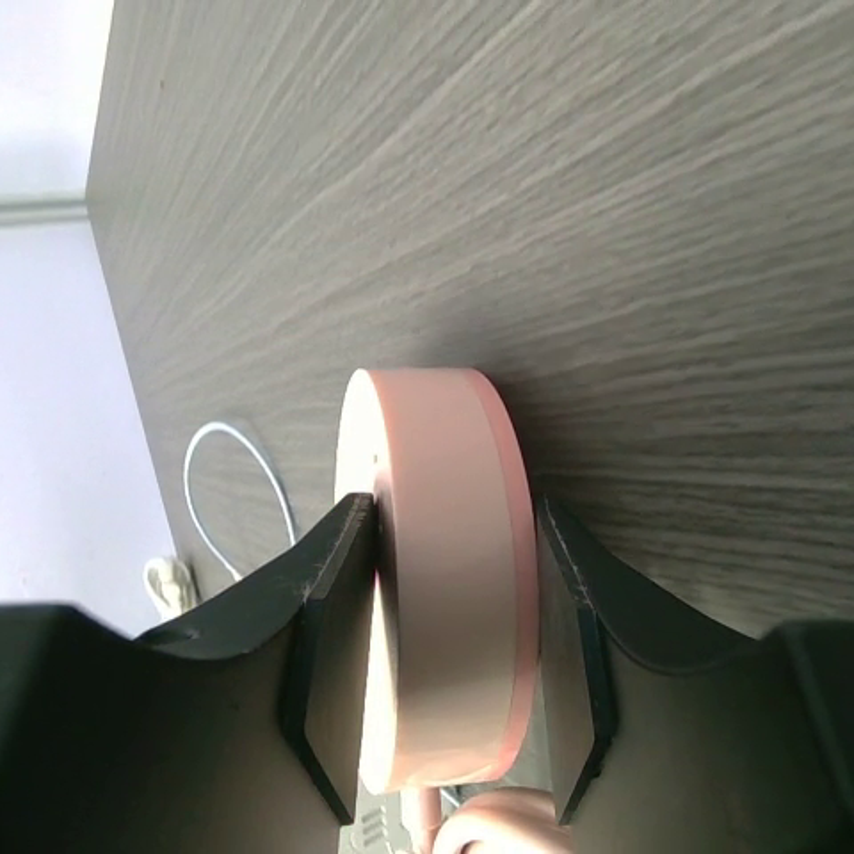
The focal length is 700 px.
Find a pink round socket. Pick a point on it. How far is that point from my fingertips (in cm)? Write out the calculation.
Where the fingertips would meet: pixel (459, 510), depth ≈ 14.9 cm
Pink round socket: pixel (427, 443), depth ≈ 13.6 cm
Forward = object depth - fingertip depth = 13.6 - 14.9 = -1.3 cm
Right of the fingertips ≈ -0.6 cm
Down from the fingertips ≈ -1.5 cm
Straight-line distance = √(forward² + right² + down²) = √((-1.3)² + (-0.6)² + (-1.5)²) = 2.1 cm
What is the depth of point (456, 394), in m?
0.15
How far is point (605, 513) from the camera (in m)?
0.15
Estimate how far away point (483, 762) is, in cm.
13.8
